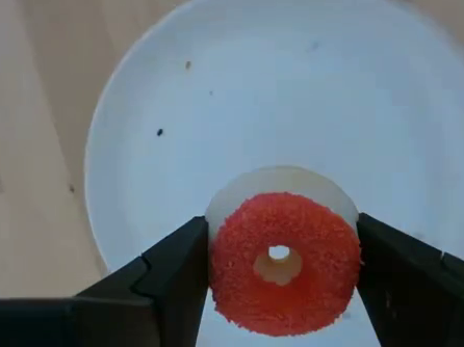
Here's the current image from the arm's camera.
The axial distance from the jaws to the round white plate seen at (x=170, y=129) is 7.8 cm.
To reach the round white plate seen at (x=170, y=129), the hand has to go left.
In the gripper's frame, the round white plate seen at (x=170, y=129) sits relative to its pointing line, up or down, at 1.1 cm up.
